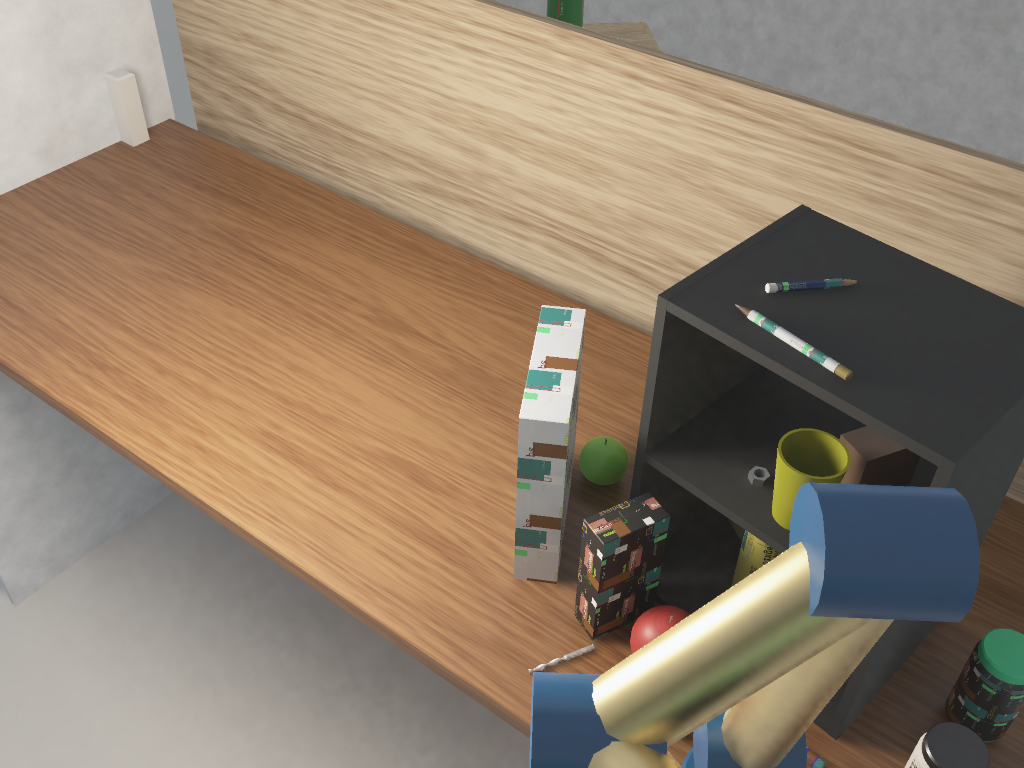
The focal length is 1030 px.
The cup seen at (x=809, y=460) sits 41.6 inches from the camera.
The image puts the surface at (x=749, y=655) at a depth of 26.0 inches.
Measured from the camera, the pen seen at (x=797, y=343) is 37.0 inches away.
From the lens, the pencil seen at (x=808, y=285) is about 39.7 inches away.
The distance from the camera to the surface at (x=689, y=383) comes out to 44.4 inches.
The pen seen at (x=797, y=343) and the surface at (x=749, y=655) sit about 14.4 inches from each other.
